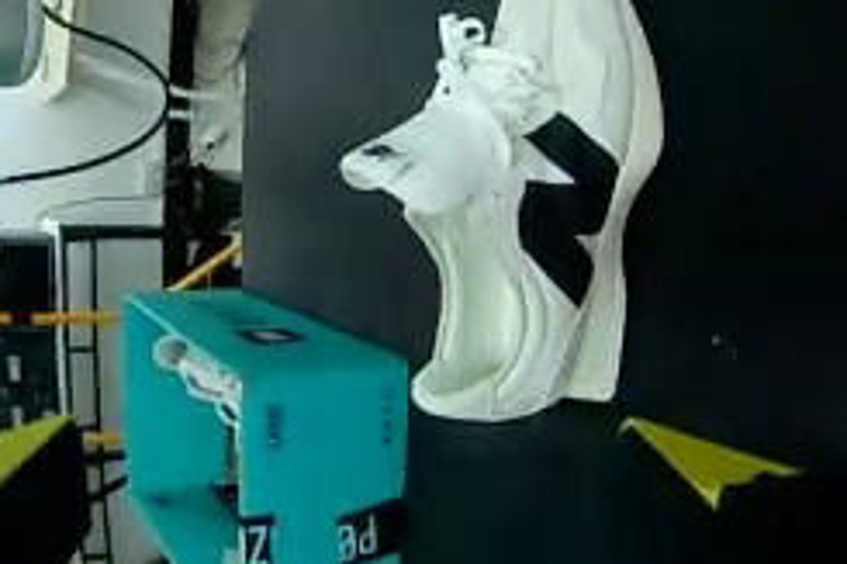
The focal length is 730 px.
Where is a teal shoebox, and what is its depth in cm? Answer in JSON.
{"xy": [274, 506], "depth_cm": 54.3}
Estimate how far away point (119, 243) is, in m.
3.300
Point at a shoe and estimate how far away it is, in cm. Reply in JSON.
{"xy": [520, 167], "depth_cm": 39.2}
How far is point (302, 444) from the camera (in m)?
0.556
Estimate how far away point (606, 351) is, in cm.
40.6
